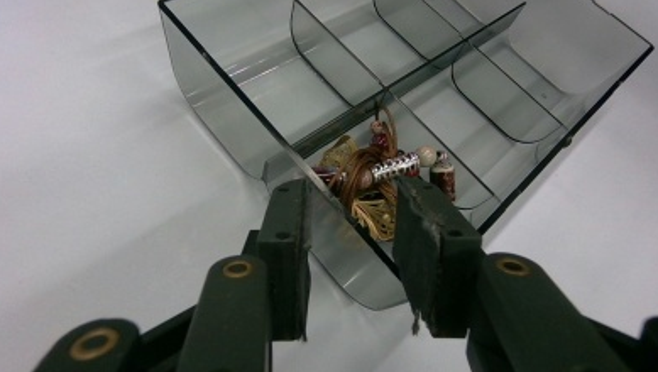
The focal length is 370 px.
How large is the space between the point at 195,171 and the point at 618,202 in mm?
206

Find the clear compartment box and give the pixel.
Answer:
(219, 88)

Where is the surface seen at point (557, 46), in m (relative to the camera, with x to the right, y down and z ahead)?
(0.127, -0.078, 0.204)

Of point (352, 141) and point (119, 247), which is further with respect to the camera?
point (352, 141)

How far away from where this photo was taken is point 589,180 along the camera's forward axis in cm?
19.1

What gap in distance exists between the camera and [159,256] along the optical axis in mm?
126

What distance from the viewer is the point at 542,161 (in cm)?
12.5

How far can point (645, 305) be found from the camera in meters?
0.164

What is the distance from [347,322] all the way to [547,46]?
19.0cm

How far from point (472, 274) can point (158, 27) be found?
174mm

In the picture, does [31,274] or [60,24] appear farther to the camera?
[60,24]

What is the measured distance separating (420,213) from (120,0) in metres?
0.179

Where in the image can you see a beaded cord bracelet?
(379,178)

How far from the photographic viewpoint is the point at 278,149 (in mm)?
107

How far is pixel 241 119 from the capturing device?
11.6 cm

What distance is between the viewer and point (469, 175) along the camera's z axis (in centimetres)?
13.9

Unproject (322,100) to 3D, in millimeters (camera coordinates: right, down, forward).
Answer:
(-3, -40, 171)

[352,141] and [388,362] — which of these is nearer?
[388,362]

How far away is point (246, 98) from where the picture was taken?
108 mm
